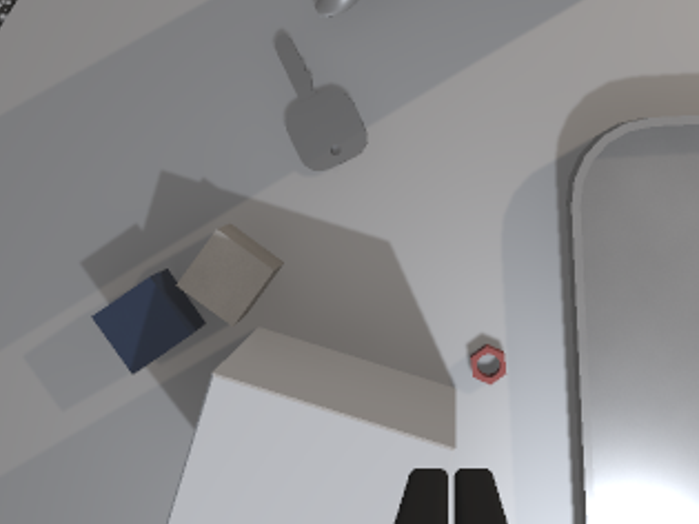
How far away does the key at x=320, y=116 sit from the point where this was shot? It's 43.8cm away.
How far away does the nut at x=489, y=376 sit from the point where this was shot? It's 44.2cm away.
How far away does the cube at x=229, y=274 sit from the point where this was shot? It's 42.6cm away.
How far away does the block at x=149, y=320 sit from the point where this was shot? It's 43.0cm away.
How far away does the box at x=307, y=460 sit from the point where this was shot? It's 36.7cm away.
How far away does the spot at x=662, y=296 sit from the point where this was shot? It's 43.4cm away.
